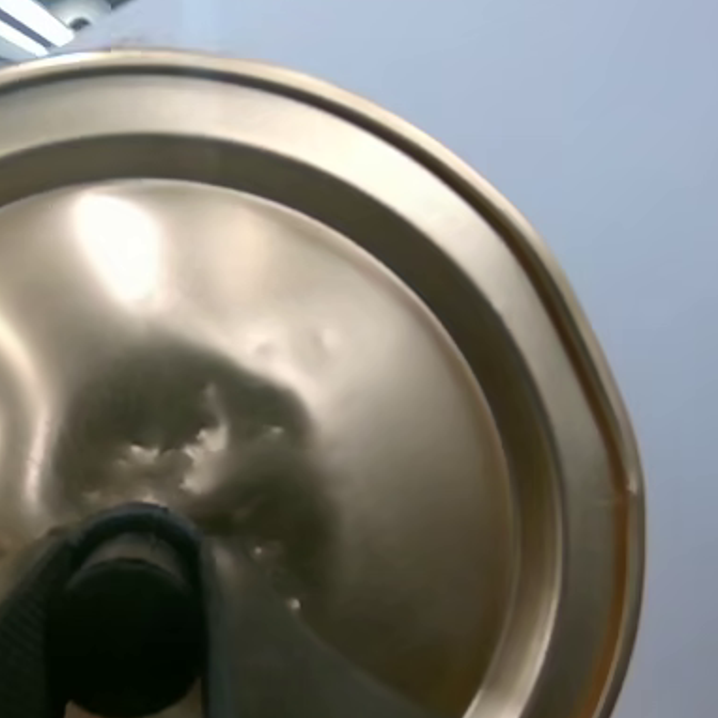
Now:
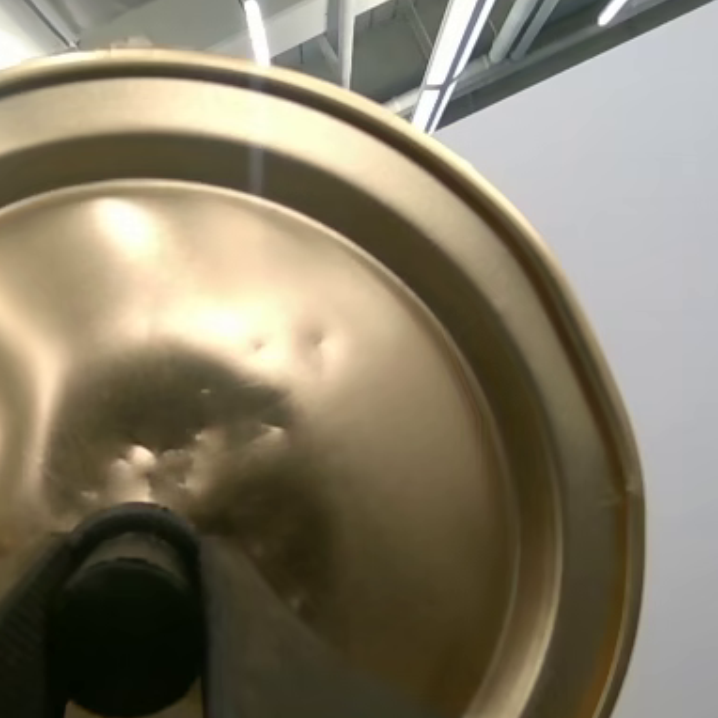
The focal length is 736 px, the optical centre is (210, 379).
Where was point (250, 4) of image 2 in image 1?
out of view
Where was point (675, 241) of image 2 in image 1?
out of view
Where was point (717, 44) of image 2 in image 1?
out of view
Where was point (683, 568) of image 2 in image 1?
[594, 297]
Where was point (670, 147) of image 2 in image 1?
out of view
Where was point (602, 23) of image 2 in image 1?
out of view
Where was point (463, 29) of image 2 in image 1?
out of view
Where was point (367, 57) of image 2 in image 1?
out of view
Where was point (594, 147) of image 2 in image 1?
out of view
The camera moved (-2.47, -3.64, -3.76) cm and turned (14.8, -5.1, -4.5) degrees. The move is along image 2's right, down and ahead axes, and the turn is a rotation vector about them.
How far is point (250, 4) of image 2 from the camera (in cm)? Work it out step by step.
Same point in image 1: out of view, so can't triangulate
Depth: about 355.7 cm
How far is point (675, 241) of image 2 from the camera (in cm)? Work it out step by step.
Same point in image 1: out of view, so can't triangulate
Depth: about 43.4 cm
